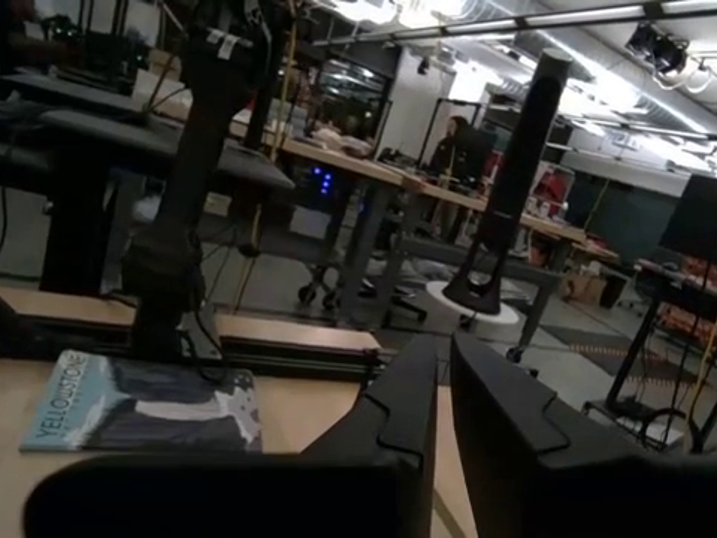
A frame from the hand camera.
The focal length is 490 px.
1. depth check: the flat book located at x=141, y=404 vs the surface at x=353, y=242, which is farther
the surface at x=353, y=242
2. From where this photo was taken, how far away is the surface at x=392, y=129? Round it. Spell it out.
five hundred twenty-three centimetres
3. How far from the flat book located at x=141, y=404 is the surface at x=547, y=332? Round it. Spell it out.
three hundred ninety-four centimetres
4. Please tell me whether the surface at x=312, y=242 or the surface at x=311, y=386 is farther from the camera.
the surface at x=312, y=242
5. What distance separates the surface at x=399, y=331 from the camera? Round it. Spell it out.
three hundred five centimetres
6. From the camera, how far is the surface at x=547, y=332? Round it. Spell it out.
four hundred one centimetres
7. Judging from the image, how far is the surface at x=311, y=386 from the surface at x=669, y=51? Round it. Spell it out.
four hundred sixty-eight centimetres
